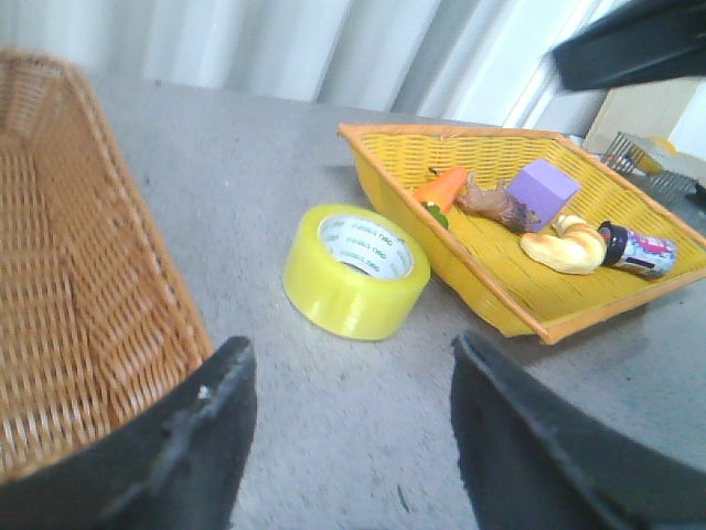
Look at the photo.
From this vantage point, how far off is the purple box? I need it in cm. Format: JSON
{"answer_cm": 62.6}

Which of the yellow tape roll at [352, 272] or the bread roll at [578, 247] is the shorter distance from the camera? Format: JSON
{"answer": "yellow tape roll"}

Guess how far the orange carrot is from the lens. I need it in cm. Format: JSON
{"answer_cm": 57.2}

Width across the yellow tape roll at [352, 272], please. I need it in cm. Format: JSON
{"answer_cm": 10.1}

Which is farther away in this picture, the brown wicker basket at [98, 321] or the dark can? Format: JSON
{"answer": "dark can"}

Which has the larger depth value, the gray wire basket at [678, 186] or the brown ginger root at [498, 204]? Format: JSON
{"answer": "gray wire basket"}

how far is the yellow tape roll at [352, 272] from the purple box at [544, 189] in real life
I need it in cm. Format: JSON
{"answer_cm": 33.6}

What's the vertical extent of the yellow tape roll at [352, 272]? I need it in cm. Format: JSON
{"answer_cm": 5.1}

